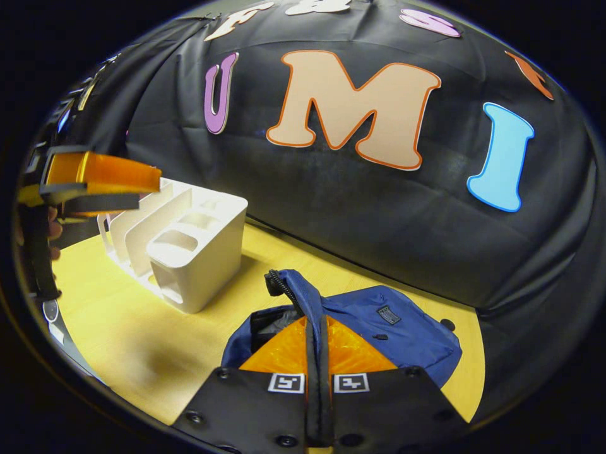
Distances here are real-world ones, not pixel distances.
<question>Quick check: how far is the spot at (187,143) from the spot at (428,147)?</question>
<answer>About 28.2 inches apart.</answer>
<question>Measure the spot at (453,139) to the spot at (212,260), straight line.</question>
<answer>Roughly 21.3 inches in a straight line.</answer>
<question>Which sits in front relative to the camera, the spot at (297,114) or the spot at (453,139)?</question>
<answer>the spot at (453,139)</answer>
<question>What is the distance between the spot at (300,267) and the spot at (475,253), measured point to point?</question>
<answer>About 18.3 inches.</answer>
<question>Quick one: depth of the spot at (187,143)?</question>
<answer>Close to 22.1 inches.</answer>
